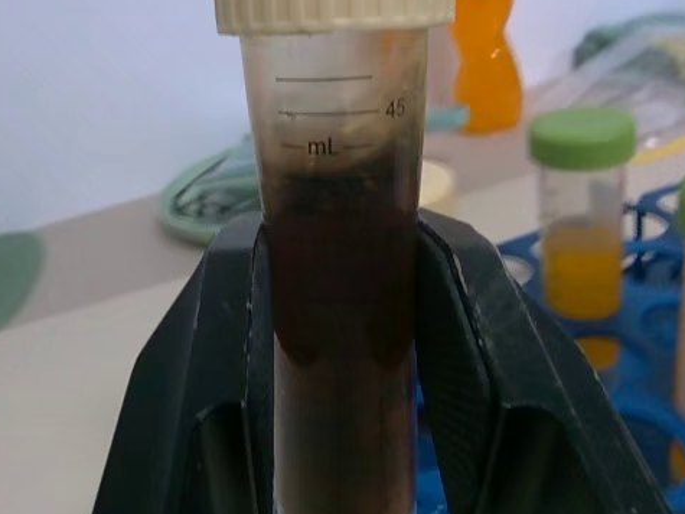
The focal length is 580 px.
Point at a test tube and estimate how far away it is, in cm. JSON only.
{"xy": [581, 147], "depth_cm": 18.9}
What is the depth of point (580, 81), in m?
0.537
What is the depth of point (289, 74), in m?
0.077
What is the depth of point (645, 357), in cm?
19.2
